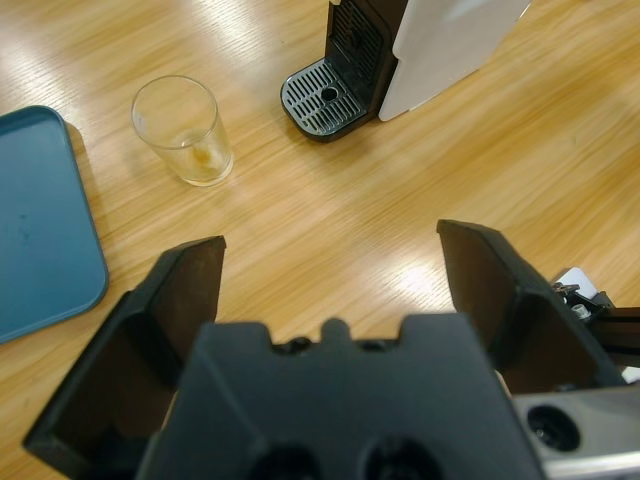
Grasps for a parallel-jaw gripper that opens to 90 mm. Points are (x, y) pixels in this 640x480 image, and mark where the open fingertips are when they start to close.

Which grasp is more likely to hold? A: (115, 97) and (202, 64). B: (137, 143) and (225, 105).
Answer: B

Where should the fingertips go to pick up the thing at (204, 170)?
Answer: [[138, 147], [228, 108]]

